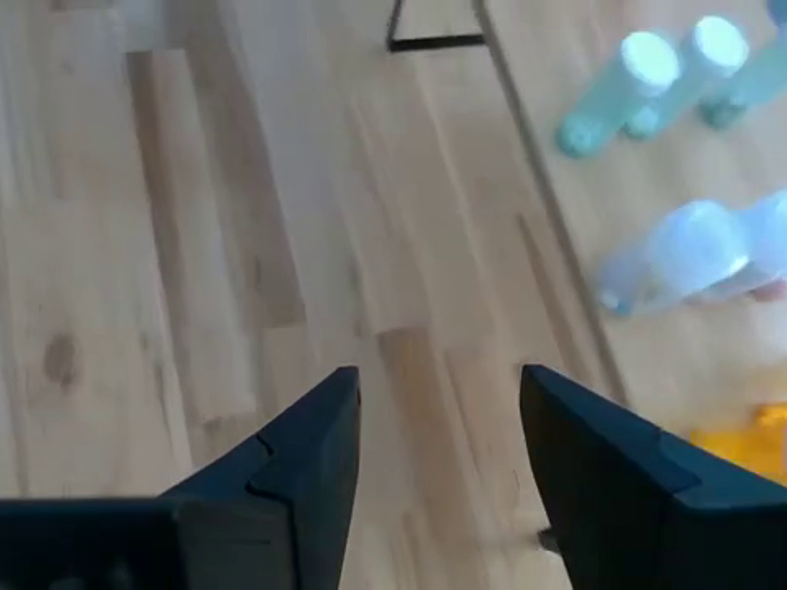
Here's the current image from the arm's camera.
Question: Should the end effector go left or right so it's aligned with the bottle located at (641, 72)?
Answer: Right

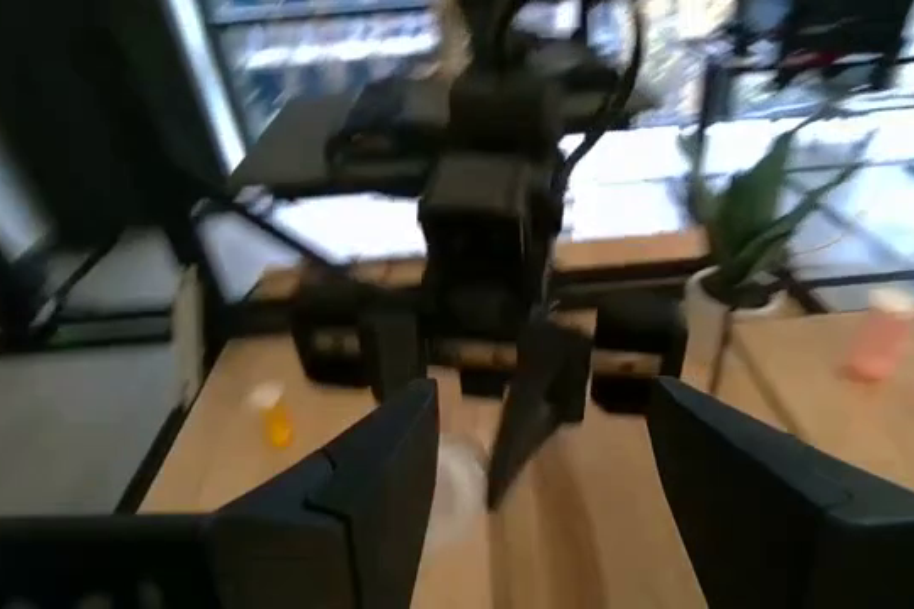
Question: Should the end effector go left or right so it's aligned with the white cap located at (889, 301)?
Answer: Right

